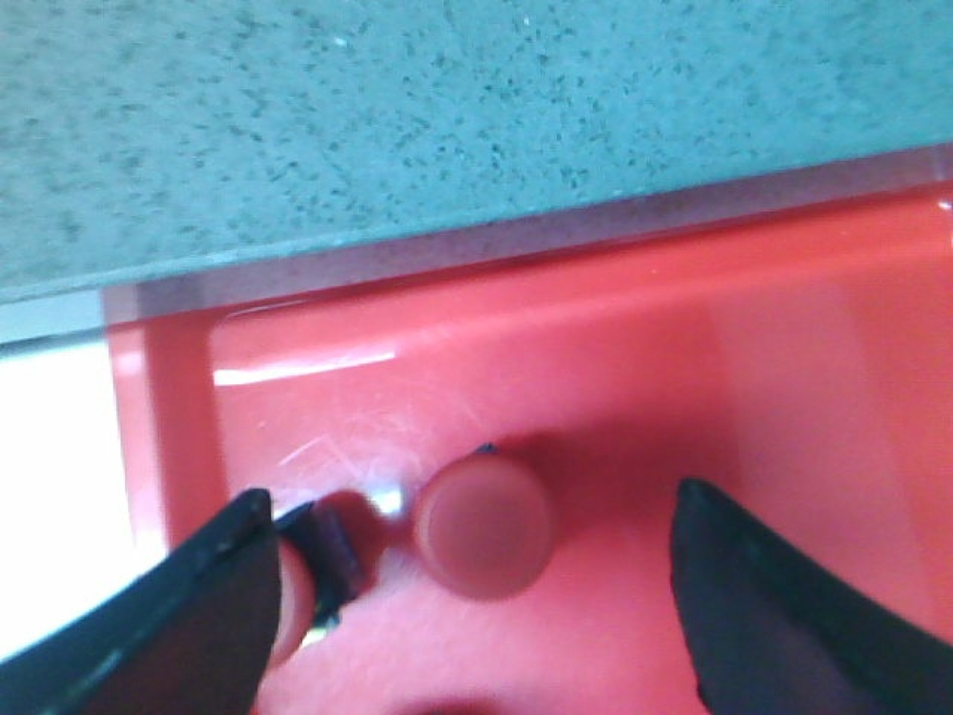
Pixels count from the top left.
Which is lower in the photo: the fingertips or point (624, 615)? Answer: point (624, 615)
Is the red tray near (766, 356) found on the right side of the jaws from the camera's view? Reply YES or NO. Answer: YES
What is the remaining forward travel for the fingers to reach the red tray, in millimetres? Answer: 151 mm
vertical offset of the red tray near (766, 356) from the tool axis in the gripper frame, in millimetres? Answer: 28 mm down
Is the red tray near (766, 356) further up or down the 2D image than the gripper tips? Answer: up
